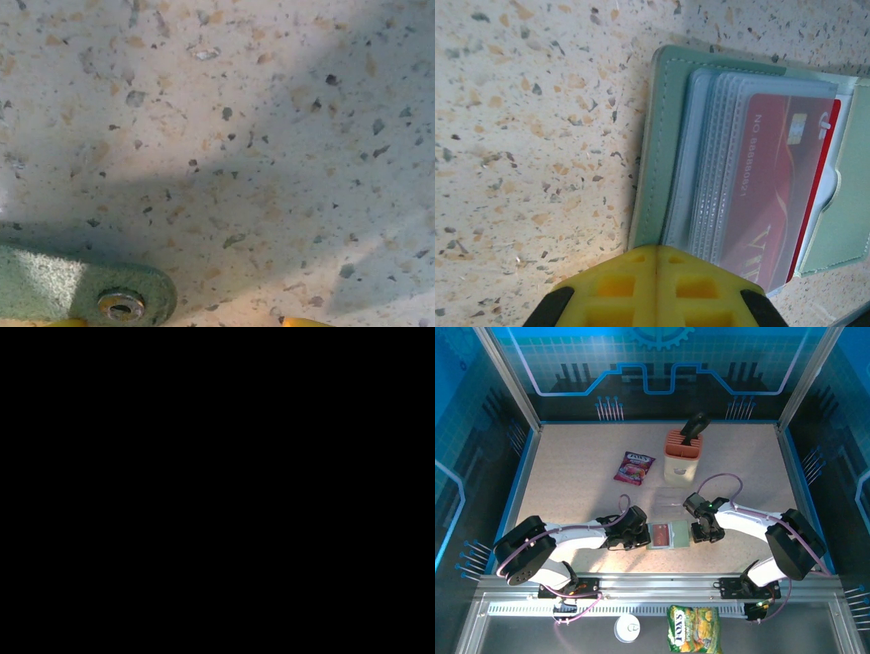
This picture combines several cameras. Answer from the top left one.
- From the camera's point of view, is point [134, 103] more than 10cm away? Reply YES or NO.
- NO.
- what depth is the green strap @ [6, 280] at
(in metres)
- Measured from the camera, the green strap @ [6, 280] is 0.079m away.
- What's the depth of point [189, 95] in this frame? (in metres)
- From the lens, point [189, 95] is about 0.076m away.
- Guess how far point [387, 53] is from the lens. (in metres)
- The camera is separated from point [387, 53] by 0.080m.
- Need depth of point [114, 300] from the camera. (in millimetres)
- Point [114, 300] sits 83mm from the camera.
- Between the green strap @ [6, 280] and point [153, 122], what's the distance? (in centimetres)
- The distance of the green strap @ [6, 280] from point [153, 122] is about 4.7cm.
